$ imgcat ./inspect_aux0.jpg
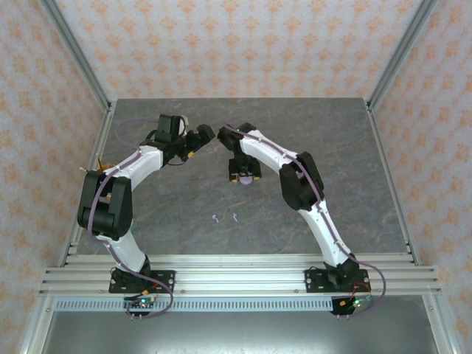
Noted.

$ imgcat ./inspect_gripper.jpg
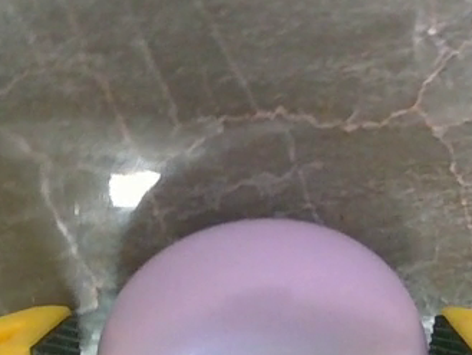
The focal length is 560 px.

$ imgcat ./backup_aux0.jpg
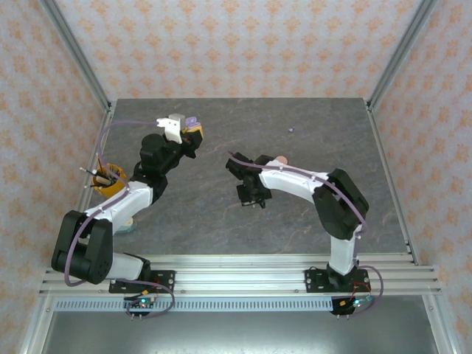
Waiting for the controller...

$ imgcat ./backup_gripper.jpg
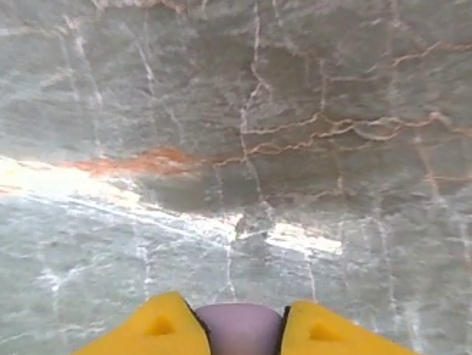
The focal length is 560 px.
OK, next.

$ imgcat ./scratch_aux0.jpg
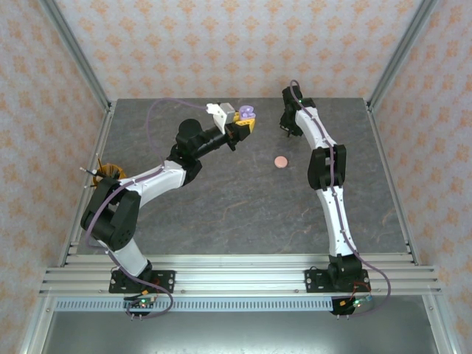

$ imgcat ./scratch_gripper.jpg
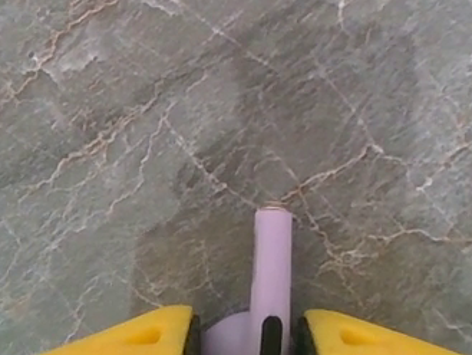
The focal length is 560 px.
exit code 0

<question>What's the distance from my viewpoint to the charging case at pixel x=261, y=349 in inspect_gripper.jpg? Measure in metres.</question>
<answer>0.074 m</answer>
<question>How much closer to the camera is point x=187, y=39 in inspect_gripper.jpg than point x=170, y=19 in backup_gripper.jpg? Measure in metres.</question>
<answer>0.031 m</answer>
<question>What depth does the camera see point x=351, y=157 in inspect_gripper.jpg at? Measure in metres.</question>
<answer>0.082 m</answer>
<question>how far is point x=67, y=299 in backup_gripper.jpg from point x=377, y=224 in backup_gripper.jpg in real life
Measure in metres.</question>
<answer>0.070 m</answer>
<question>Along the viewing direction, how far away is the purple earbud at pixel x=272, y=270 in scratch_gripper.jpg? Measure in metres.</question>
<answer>0.087 m</answer>
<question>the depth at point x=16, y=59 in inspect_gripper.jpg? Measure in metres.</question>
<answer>0.072 m</answer>
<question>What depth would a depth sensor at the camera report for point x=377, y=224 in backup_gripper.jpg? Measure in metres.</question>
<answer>0.118 m</answer>
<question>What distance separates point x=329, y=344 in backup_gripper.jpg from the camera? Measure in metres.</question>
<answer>0.077 m</answer>
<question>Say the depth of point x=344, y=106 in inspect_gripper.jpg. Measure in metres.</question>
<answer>0.078 m</answer>
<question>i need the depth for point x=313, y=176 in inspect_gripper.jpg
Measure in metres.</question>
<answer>0.084 m</answer>
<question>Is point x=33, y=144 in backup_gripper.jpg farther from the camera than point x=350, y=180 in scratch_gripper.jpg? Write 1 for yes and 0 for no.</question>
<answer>1</answer>
